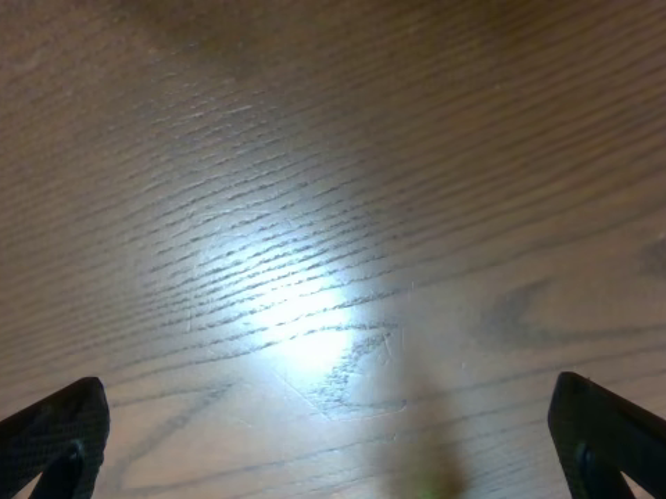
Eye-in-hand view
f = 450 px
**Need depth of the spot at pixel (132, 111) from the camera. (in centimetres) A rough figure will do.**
About 17 centimetres from the camera.

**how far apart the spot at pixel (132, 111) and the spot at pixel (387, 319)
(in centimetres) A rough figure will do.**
It's about 14 centimetres.

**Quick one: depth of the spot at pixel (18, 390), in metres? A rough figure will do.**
0.22 metres from the camera.

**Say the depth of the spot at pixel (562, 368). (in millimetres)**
234 millimetres or so.

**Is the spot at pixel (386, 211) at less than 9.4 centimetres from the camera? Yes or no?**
No

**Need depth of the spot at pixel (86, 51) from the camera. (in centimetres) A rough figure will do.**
I'd estimate 16 centimetres.

